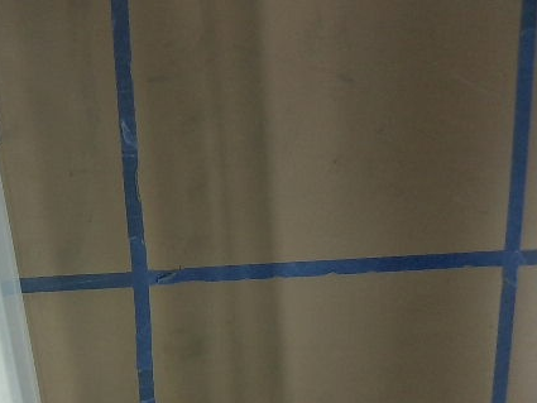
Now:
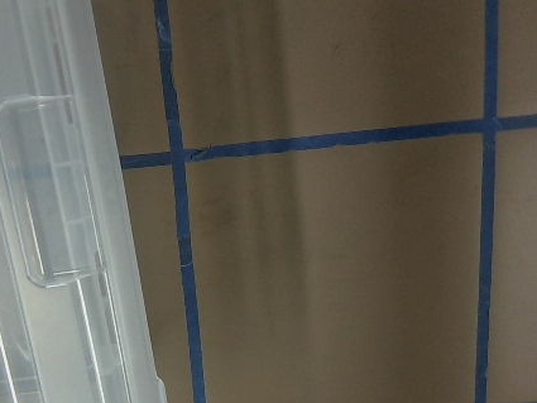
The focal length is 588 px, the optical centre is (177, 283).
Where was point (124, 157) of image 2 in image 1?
[77, 276]
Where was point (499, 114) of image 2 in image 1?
[523, 246]
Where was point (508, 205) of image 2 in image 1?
[528, 348]
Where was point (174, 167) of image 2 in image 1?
[136, 290]
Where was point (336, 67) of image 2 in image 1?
[334, 185]
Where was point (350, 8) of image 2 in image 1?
[354, 117]
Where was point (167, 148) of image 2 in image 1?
[128, 268]
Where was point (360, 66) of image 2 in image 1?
[363, 184]
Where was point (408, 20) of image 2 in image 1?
[422, 135]
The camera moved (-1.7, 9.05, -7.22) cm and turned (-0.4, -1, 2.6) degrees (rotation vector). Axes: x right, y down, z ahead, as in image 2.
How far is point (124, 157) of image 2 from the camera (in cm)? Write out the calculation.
Match in image 1: (77, 276)
Lens distortion: small
Corrected for the turn = (77, 276) rotated by (0.4, 1, -2.6) degrees = (87, 276)
Shift in y = 276 - 157 = 119 px
Pixels from centre = 276 - 283 = -7 px
Depth = (focal length * move down - pixels from centre * move ahead) / shift = (588 * 9.05 - (-7) * (-7.22)) / 119 = (5321.4 - 50.54) / 119 = 5270.86 / 119 = 44.3 cm
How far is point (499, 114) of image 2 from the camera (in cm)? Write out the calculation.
Match in image 1: (523, 246)
Lens distortion: small
Corrected for the turn = (523, 246) rotated by (0.4, 1, -2.6) degrees = (535, 225)
Shift in y = 225 - 114 = 111 px
Pixels from centre = 225 - 283 = -58 px
Depth = (focal length * move down - pixels from centre * move ahead) / shift = (588 * 9.05 - (-58) * (-7.22)) / 111 = (5321.4 - 418.76) / 111 = 4902.64 / 111 = 44.2 cm
